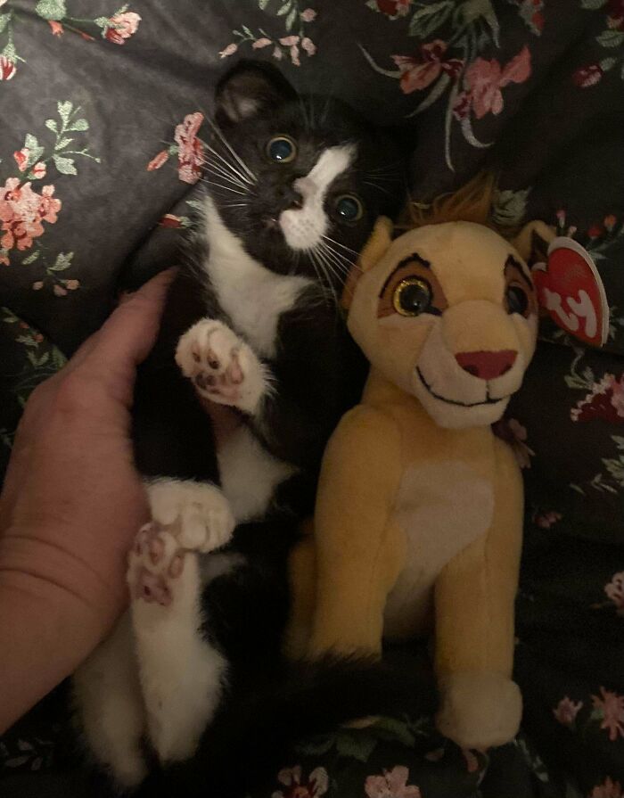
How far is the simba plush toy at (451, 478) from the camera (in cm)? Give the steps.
Edges: (548, 225), (444, 733)
Physical span ≈ 18.5 cm
Span in the image = √((548 − 444)² + (733 − 225)²) = 519 px
Focal length ≈ 640 px
Depth = focal length × physical span ÷ span in the image = 640 × 18.5 ÷ 519 = 22.8 cm
